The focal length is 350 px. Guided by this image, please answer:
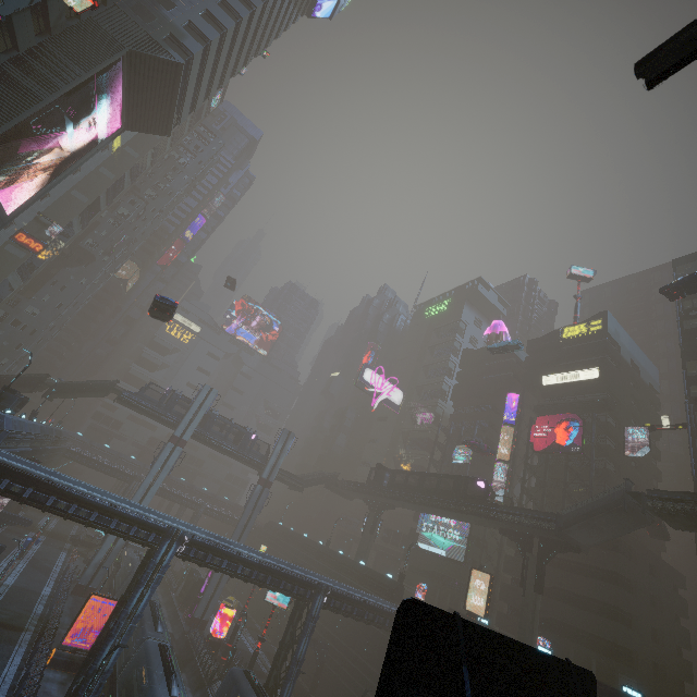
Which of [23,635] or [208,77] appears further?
[208,77]

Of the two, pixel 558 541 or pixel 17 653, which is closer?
pixel 17 653

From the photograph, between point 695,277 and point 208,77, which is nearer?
point 695,277

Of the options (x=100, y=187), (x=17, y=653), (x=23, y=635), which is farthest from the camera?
(x=100, y=187)

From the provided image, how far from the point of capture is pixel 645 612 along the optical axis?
115ft

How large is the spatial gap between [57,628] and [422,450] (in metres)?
58.7

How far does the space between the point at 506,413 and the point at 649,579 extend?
80.2ft

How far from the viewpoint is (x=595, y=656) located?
32.0 metres

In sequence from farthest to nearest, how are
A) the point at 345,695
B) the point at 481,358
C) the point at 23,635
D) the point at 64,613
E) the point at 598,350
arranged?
1. the point at 481,358
2. the point at 598,350
3. the point at 345,695
4. the point at 64,613
5. the point at 23,635

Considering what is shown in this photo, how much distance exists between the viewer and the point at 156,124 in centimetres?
3678

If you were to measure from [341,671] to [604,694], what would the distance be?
27485mm

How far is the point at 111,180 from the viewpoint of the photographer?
54938 mm

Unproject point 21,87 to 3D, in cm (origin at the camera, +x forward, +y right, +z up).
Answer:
(2405, -2258, 1800)

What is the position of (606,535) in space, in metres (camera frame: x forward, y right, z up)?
(31.36, 23.18, -16.81)

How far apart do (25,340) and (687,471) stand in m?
124

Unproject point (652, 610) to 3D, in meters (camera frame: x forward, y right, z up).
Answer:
(36.06, 31.50, -27.10)

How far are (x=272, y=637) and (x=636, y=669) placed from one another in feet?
147

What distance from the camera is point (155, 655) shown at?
985 inches

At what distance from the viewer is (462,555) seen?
4703cm

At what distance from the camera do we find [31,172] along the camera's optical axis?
30891mm

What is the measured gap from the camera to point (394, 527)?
65500mm

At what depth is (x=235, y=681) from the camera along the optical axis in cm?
2659

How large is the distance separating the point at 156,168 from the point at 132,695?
280ft
